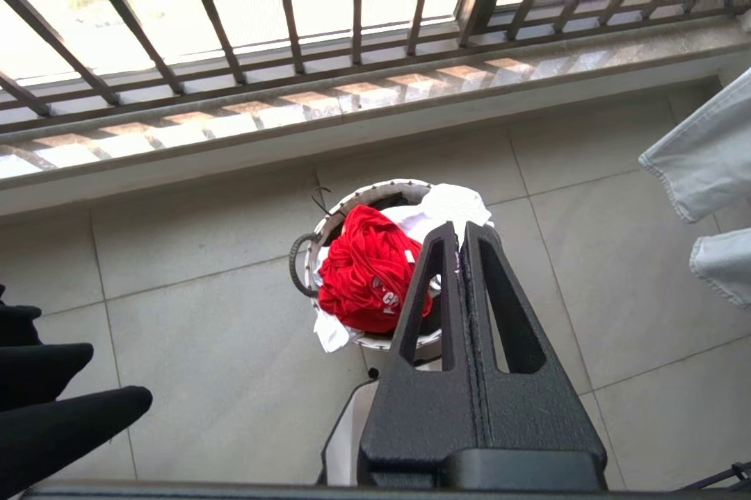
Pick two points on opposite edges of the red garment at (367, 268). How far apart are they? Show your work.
Real span ≈ 23.9 cm
Opposite edges: (348, 326), (385, 216)
Apparent span = √((385 - 348)² + (326 - 216)²) = 116 px
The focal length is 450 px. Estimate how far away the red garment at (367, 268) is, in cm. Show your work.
Distance = focal length × real span / apparent span = 450 × 23.9 / 116 = 92.7 cm
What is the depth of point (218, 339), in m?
1.227
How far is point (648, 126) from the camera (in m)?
1.549
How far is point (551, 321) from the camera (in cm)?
136.6
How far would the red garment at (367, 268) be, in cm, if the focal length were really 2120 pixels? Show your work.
Distance = focal length × real span / apparent span = 2120 × 23.9 / 116 = 436.8 cm
